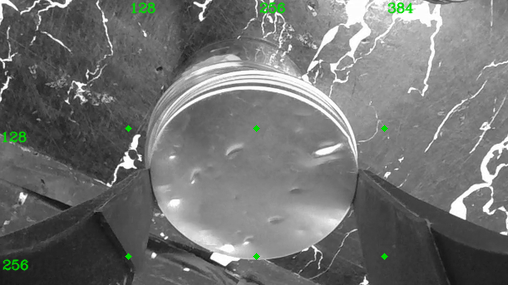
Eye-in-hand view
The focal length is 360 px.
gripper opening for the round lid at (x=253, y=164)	8.1 cm
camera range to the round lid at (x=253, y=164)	13.9 cm
